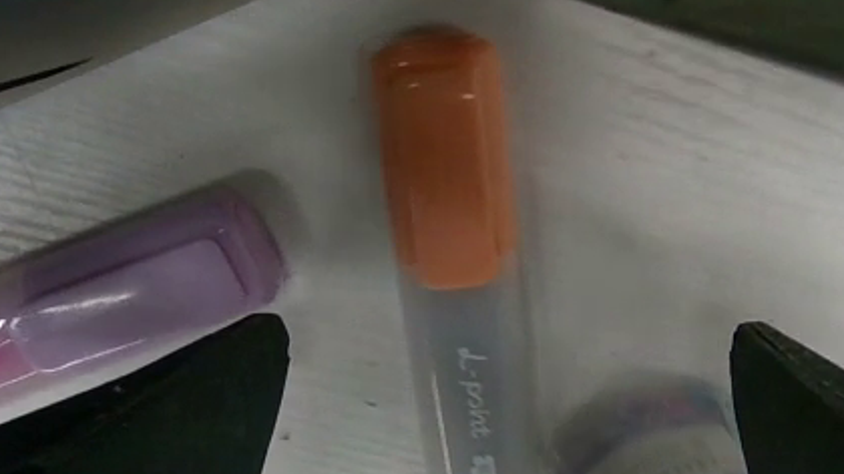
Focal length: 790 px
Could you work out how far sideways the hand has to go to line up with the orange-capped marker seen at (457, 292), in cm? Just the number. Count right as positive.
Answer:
-0.9
